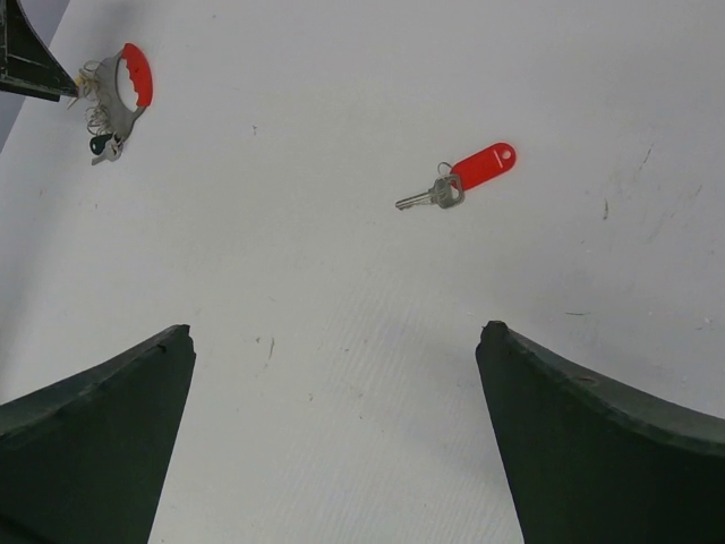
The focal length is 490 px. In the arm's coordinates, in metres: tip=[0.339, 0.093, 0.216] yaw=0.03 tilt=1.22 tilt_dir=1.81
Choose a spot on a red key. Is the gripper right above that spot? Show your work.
Red key: pixel (489, 163)
Where the gripper would land: (488, 378)
Offset right in the picture ~ 0.015 m
Offset up in the picture ~ 0.151 m
Picture right, in the arm's axes = (cos(yaw), sin(yaw)) = (cos(0.03), sin(0.03)) = (1.000, 0.030)
Picture up, in the arm's axes = (-sin(yaw), cos(yaw)) = (-0.030, 1.000)
Move = offset right * picture right + offset up * picture up = 0.015 * (1.000, 0.030) + 0.151 * (-0.030, 1.000) = (0.010, 0.151) m
New position = tip + move = (0.339, 0.093) + (0.010, 0.151) = (0.349, 0.244) m
Length of the move = sqrt(0.010**2 + 0.151**2) = 0.151 m
Lined up (within 0.02 m)? 0.151 >= 0.02, so no
